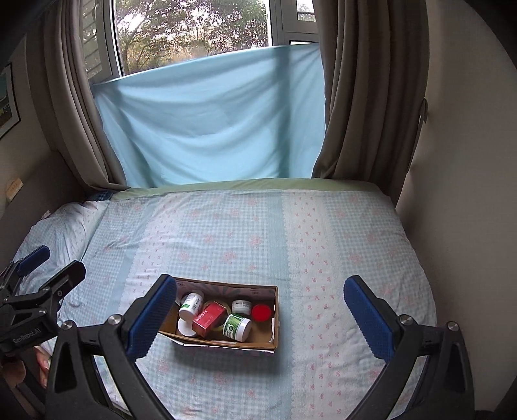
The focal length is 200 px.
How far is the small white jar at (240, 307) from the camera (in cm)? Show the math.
Physical size ≈ 5.4 cm
Endpoints: (231, 306), (251, 310)
Apparent size = √((251 − 231)² + (310 − 306)²) = 20 px
Depth = focal length × physical size ÷ apparent size = 200 × 5.4 ÷ 20 = 54.0 cm
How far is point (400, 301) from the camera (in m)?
0.48
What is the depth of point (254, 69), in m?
0.72
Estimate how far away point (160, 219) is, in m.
0.81
